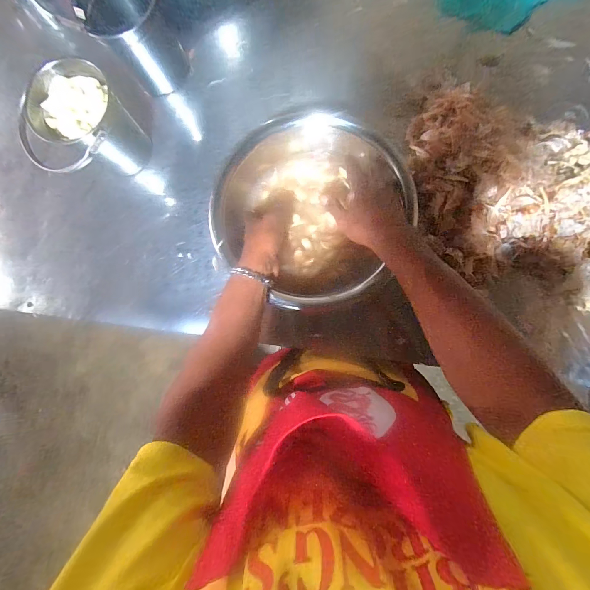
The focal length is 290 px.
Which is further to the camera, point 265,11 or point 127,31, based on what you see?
point 265,11

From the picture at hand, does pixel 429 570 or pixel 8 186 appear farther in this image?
pixel 8 186

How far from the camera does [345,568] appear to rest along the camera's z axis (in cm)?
15.1

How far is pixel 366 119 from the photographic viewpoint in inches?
21.55

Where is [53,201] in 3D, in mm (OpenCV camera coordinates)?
(-464, -179, 566)

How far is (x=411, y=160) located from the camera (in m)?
0.51

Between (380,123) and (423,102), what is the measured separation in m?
0.07

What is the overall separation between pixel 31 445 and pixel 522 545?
1823 mm

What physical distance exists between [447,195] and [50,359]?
166.7cm

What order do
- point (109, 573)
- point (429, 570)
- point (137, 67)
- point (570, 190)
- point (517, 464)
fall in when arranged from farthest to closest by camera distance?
point (137, 67), point (570, 190), point (517, 464), point (109, 573), point (429, 570)

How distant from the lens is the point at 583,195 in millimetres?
448

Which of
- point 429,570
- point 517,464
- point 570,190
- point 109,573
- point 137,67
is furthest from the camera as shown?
point 137,67

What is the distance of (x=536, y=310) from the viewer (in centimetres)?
47.2

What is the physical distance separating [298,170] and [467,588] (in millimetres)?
512

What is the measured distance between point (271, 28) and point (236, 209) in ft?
1.22

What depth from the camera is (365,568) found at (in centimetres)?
15.0

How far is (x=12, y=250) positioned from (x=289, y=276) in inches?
22.53

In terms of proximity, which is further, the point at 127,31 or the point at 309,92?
the point at 309,92

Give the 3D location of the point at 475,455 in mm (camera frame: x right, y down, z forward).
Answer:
(158, 141, 258)

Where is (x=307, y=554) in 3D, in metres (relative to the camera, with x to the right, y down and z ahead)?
(0.007, 0.142, 0.161)

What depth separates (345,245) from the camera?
48.0 cm

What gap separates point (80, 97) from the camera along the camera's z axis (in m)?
0.46

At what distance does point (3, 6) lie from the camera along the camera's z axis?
2.074ft
